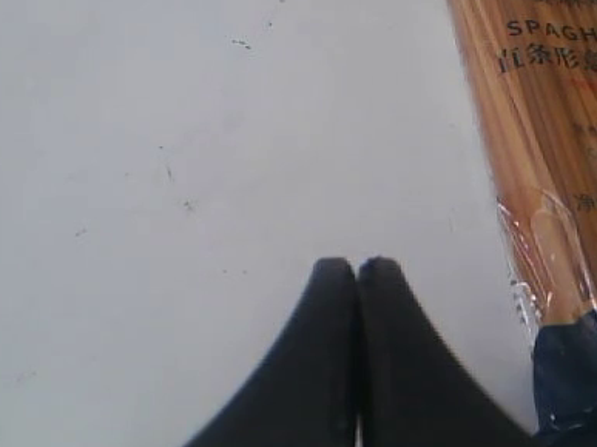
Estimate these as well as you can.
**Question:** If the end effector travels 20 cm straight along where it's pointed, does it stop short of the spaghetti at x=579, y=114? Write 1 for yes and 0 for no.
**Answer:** 0

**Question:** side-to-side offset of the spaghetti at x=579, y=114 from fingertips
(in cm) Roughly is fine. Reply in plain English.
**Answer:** Maybe 7 cm to the right.

